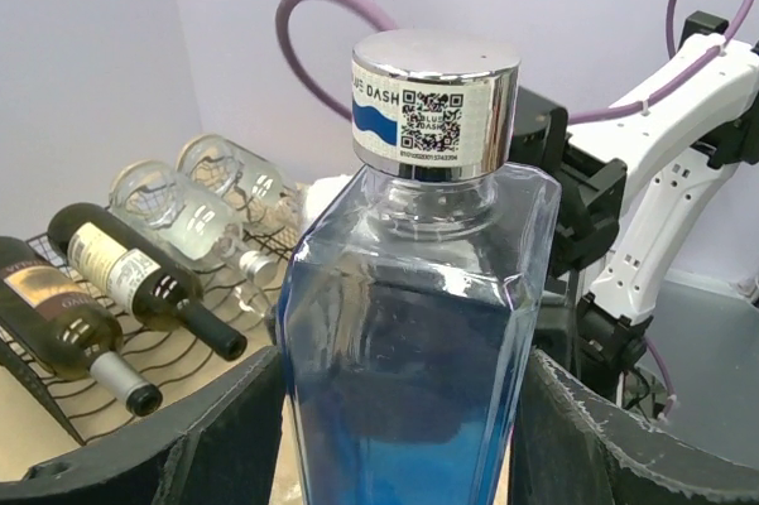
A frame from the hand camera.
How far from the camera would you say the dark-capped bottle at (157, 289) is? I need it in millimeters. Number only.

549

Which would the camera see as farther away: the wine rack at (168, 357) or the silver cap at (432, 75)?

wine rack

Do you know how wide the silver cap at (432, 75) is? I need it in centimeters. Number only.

2.9

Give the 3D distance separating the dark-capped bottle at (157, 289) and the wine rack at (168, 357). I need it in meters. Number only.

0.174

